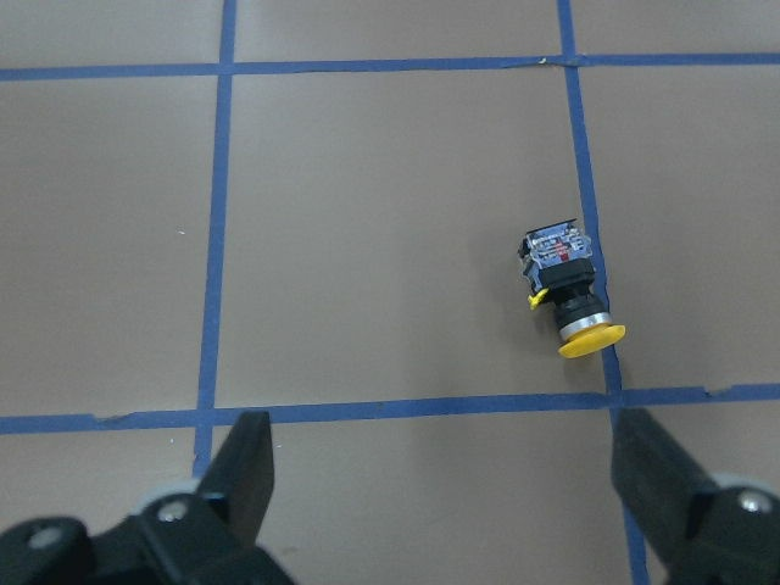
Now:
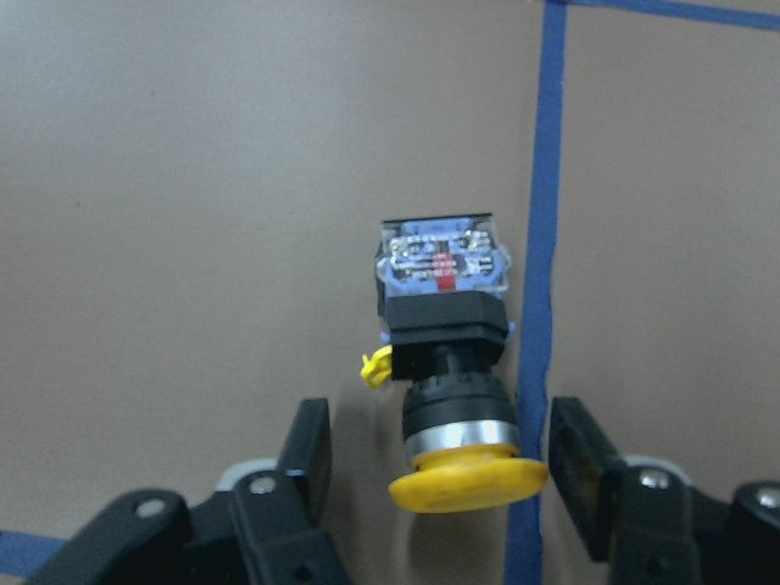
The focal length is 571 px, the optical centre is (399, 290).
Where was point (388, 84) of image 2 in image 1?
[489, 139]
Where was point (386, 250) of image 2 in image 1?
[532, 245]
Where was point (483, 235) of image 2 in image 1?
[575, 230]
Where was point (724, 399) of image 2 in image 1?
[689, 283]
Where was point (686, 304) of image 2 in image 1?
[666, 240]
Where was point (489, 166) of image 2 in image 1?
[556, 181]
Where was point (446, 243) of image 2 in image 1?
[559, 237]
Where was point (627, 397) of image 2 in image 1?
[645, 291]
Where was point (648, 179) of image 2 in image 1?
[639, 174]
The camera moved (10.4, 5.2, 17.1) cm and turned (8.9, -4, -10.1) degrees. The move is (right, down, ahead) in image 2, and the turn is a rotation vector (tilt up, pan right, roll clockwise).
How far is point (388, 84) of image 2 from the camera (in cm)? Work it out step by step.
Match in image 1: (489, 139)
Lens distortion: small
Without the rotation = (489, 139) rotated by (-8.9, 4, 10.1) degrees = (545, 250)
Parallax in y = 250 - 84 = 166 px
Pixels from centre = 250 - 290 = -40 px
Depth = (focal length * move down - pixels from centre * move ahead) / parallax = (571 * 5.2 - (-40) * 17.1) / 166 = (2969.2 - (-684)) / 166 = 3653.2 / 166 = 22.0 cm
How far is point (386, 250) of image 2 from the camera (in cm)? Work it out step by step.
Match in image 1: (532, 245)
Lens distortion: small
Without the rotation = (532, 245) rotated by (-8.9, 4, 10.1) degrees = (573, 362)
Parallax in x = 573 - 386 = 187 px
Pixels from centre = 573 - 399 = 174 px
Depth = (focal length * move right - pixels from centre * move ahead) / parallax = (571 * 10.4 - 174 * 17.1) / 187 = (5938.4 - 2975.4) / 187 = 2963 / 187 = 15.8 cm
